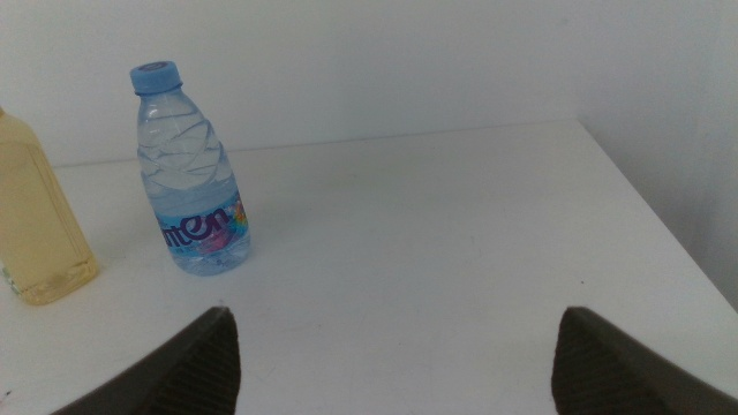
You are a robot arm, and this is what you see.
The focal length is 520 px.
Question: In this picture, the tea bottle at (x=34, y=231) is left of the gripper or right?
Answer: left

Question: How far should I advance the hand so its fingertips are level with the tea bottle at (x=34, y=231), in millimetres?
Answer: 261 mm

